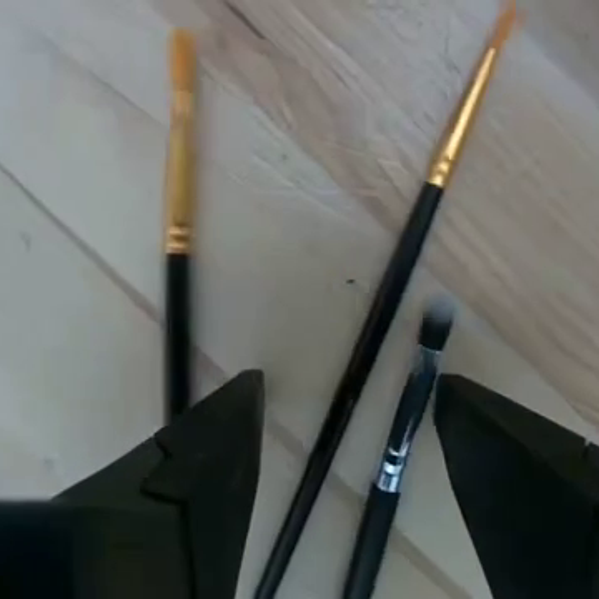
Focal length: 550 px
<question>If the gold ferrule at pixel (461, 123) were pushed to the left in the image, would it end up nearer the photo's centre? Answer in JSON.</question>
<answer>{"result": "yes"}</answer>
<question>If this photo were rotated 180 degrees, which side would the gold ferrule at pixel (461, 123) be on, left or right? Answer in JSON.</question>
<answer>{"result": "left"}</answer>
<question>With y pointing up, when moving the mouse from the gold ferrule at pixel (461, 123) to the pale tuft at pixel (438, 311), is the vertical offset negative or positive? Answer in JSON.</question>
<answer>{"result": "negative"}</answer>
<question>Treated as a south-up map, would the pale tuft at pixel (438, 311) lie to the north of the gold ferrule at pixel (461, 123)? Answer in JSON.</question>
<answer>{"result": "yes"}</answer>
